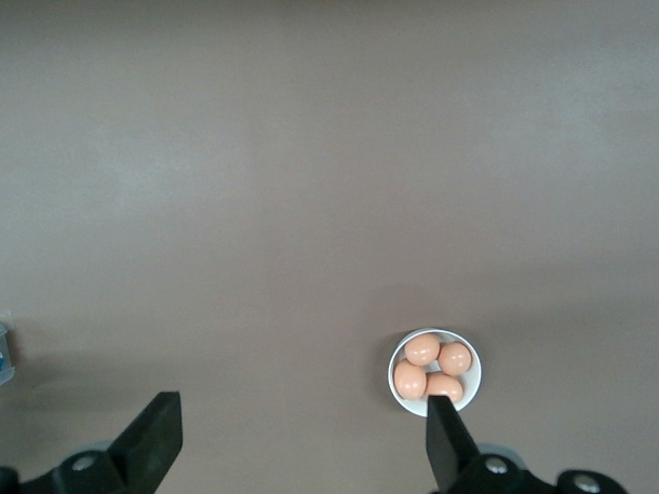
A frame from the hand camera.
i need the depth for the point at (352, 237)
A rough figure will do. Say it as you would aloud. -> Fifty-six centimetres
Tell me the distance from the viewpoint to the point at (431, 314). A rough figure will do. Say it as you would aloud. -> Fifty-seven centimetres
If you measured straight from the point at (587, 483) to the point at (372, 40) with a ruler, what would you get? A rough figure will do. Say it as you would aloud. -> Fifty-four centimetres
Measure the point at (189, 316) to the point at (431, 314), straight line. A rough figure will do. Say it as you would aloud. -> Thirty-four centimetres
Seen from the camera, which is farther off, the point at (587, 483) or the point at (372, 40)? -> The point at (372, 40)
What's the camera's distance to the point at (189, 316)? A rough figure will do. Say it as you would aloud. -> Fifty-nine centimetres
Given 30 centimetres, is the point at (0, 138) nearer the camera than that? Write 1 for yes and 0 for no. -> 0
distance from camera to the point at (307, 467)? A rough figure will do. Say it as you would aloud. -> Sixty centimetres
